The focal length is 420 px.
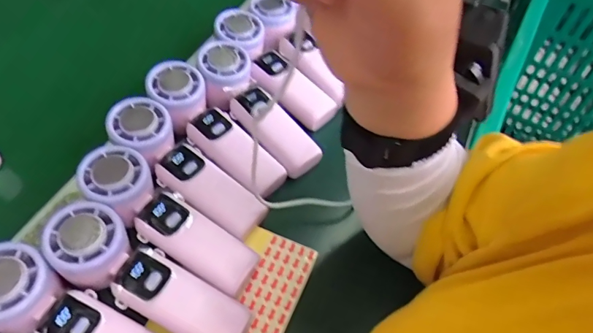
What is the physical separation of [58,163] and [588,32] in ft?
2.973

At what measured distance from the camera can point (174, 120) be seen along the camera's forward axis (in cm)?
40.5

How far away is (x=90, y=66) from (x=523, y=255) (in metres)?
0.720

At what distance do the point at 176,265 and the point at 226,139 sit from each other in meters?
0.127

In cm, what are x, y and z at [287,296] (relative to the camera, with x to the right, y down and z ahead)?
(-0.8, 10.8, 34.7)

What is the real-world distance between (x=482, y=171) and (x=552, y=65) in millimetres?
534

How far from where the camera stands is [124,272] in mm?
314

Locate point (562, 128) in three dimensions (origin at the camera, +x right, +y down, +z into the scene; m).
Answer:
(0.488, -0.069, 0.767)

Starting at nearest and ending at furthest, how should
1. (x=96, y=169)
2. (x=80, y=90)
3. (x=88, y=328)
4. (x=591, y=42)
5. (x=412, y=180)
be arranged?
(x=412, y=180)
(x=88, y=328)
(x=96, y=169)
(x=591, y=42)
(x=80, y=90)

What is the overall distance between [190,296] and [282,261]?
0.280 feet

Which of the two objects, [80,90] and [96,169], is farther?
[80,90]

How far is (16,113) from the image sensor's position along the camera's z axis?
73.0 centimetres

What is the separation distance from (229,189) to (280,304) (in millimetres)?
109

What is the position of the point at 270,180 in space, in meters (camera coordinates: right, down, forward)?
(-0.025, 0.013, 0.397)

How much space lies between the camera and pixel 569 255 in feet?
0.657

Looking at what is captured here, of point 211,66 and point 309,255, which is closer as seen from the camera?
point 309,255

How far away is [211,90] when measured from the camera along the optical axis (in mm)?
434

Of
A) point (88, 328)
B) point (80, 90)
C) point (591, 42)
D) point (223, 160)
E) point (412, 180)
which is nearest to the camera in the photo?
point (412, 180)

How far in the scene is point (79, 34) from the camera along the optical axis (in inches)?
27.15

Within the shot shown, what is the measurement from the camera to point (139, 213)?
1.142 ft

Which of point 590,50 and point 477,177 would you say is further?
point 590,50

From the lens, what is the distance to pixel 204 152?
15.75 inches

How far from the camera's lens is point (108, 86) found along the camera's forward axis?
72.7cm
